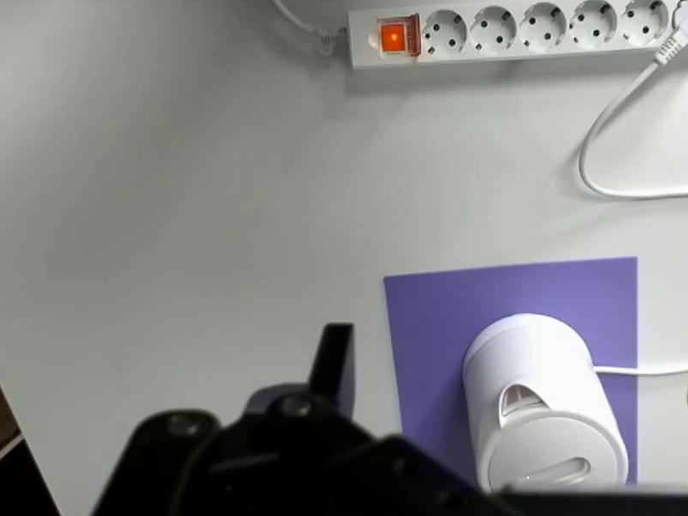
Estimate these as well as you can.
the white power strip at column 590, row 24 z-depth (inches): 21.7
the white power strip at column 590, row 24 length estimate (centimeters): 27.7
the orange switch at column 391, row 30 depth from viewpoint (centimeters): 55.2
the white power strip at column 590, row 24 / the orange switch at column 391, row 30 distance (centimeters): 17.3
